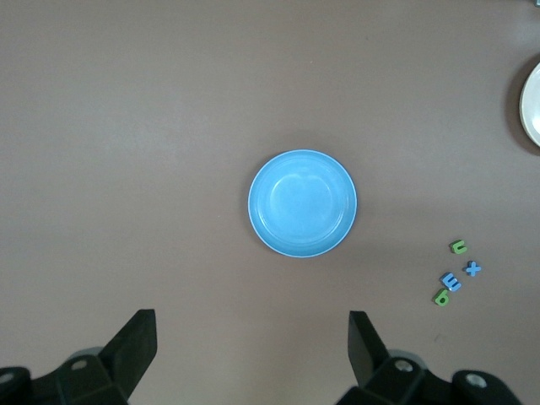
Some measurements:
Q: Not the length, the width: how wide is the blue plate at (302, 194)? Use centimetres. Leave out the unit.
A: 19.9
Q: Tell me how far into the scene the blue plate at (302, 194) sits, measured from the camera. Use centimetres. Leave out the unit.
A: 61.8
